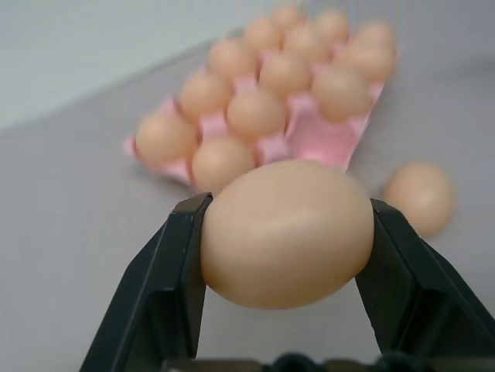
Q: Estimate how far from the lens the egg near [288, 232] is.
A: That's 71 mm.
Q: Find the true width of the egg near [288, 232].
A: Approximately 43 mm.
